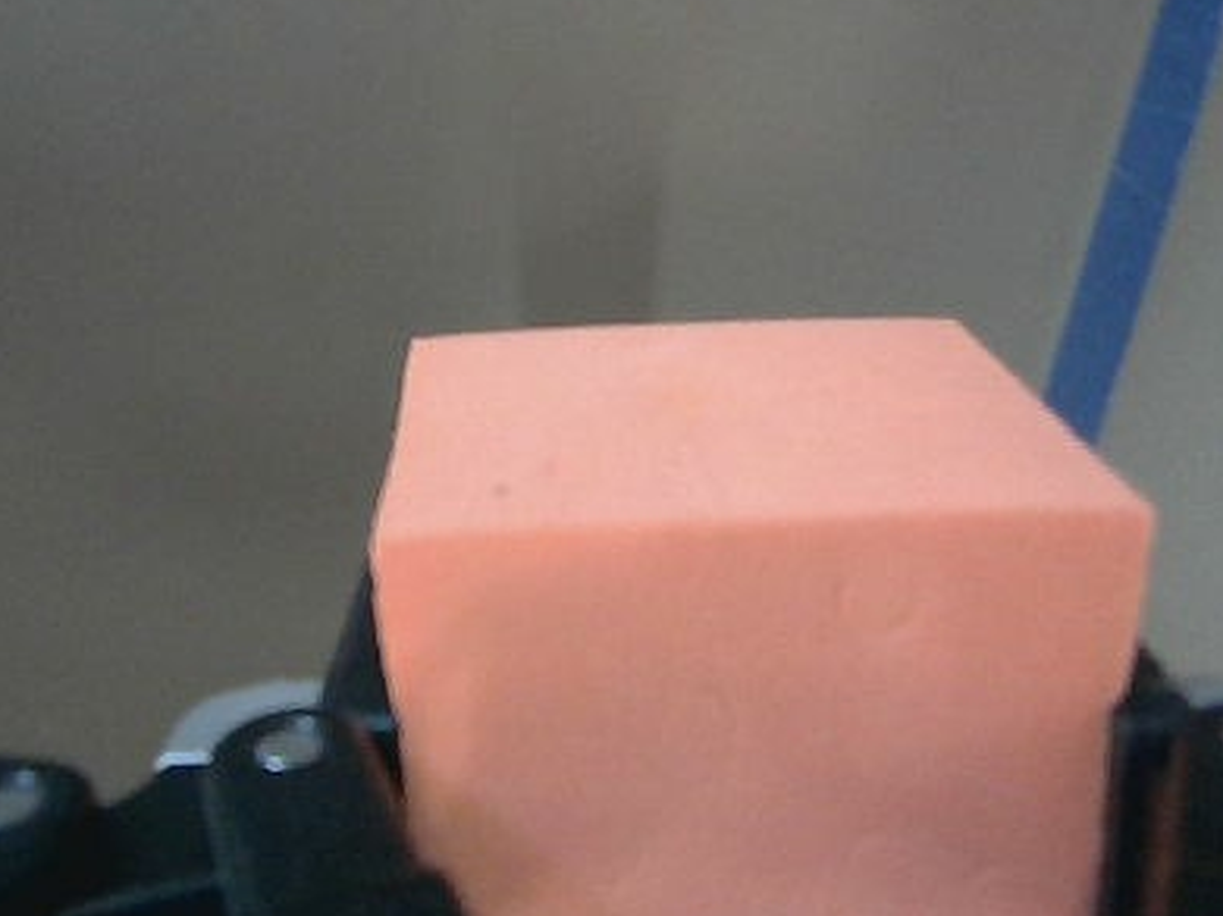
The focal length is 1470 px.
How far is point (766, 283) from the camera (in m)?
0.199
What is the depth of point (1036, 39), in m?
0.194
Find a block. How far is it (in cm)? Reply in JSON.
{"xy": [757, 610], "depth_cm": 11.3}
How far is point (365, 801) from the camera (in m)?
0.101
